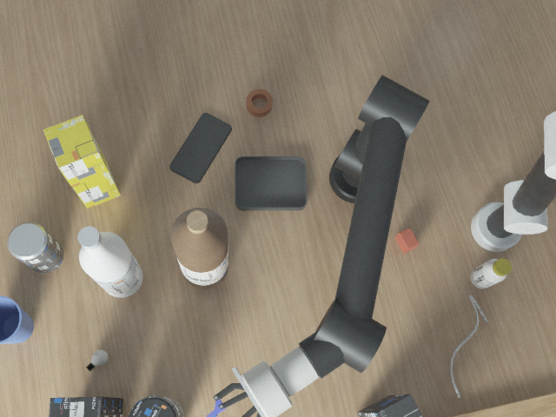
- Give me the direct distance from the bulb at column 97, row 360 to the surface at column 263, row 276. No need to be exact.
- 33 cm
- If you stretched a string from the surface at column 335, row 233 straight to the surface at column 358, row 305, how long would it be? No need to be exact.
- 32 cm
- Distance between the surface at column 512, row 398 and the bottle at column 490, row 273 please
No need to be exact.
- 24 cm
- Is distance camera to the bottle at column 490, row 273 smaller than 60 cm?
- no
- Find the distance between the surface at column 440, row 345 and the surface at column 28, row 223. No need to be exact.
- 77 cm
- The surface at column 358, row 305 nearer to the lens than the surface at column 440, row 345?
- yes
